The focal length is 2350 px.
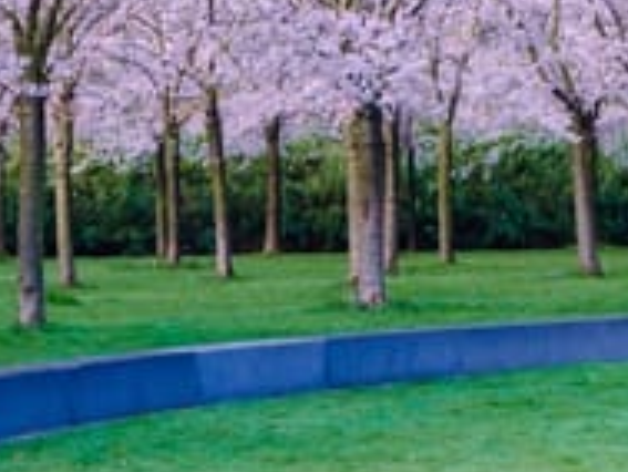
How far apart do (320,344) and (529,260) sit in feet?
81.4

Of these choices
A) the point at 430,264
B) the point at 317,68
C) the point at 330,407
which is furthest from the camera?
the point at 430,264

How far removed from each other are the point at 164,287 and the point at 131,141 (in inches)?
323

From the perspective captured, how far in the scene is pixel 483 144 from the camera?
49.9m

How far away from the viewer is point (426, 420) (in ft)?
58.1

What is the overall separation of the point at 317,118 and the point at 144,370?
25630mm

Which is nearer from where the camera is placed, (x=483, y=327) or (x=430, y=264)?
(x=483, y=327)

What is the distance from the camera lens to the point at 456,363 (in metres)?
21.9

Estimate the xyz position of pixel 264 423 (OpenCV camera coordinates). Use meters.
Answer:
(-0.37, 1.38, 17.34)

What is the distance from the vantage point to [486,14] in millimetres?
37424

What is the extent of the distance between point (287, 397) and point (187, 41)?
17.3 m

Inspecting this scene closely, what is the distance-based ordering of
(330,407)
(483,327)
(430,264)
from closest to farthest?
(330,407)
(483,327)
(430,264)

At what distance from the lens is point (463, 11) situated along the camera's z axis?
37.7 metres

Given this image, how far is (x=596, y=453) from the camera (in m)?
15.3

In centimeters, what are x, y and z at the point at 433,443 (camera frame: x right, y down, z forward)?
(80, 140, 1608)

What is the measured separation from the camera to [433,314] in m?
28.5

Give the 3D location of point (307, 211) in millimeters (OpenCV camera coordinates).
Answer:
(-147, -536, 50723)

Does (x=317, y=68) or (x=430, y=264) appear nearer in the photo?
(x=317, y=68)

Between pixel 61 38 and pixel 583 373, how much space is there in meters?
14.3

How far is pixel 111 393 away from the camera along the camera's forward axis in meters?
17.8

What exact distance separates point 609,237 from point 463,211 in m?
3.97

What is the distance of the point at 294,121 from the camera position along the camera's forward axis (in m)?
43.7

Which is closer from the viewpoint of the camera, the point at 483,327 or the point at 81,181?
the point at 483,327
